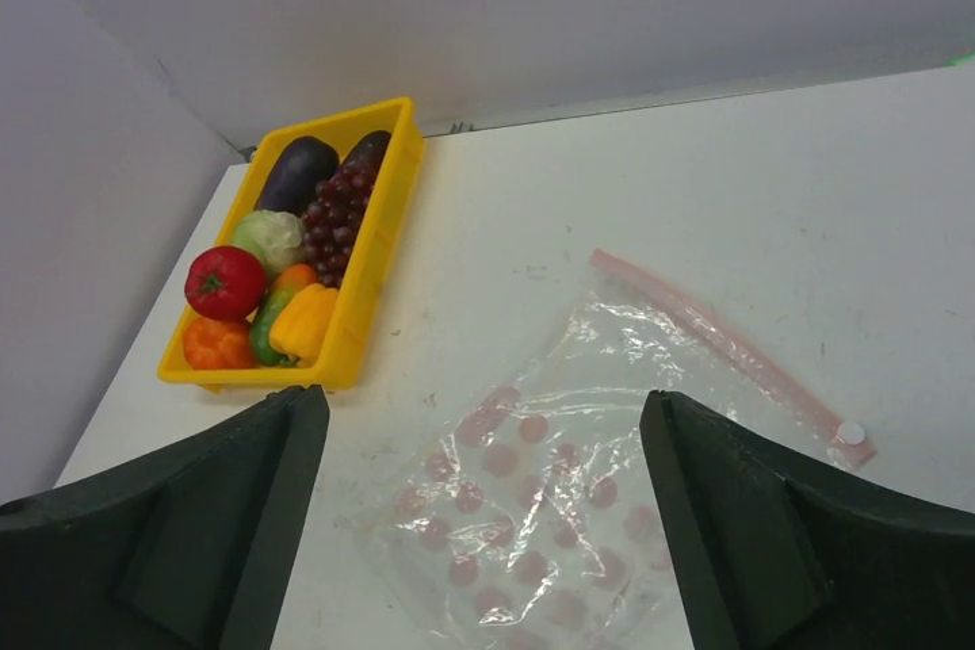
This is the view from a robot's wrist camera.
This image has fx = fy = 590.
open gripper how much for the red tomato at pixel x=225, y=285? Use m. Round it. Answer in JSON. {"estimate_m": 0.08}
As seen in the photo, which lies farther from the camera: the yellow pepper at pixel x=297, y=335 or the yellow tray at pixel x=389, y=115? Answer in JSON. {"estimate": "yellow tray"}
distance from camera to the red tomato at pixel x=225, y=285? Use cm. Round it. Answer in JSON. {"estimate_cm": 61}
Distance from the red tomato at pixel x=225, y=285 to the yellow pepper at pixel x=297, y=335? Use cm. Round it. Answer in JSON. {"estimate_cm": 10}
